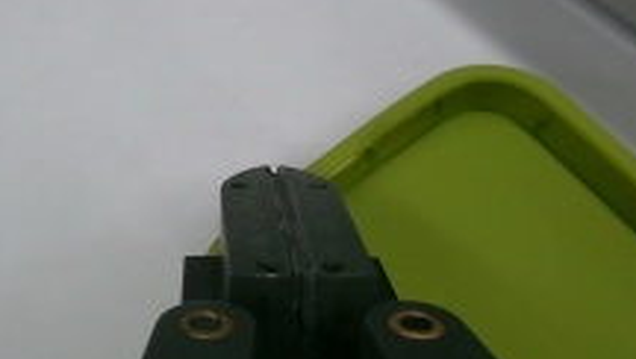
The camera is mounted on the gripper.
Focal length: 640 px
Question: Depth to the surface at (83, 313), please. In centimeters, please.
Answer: 11.3 centimetres

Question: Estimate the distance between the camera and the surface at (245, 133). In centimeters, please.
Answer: 13.0 centimetres

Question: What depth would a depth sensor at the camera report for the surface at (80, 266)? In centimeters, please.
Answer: 11.7 centimetres

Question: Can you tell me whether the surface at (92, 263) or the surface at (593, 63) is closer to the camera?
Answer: the surface at (92, 263)

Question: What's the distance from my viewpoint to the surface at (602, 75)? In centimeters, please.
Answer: 13.8 centimetres

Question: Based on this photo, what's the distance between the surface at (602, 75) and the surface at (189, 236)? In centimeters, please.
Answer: 8.9 centimetres

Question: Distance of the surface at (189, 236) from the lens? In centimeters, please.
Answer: 12.0 centimetres

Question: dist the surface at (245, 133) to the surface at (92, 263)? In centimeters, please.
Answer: 4.0 centimetres

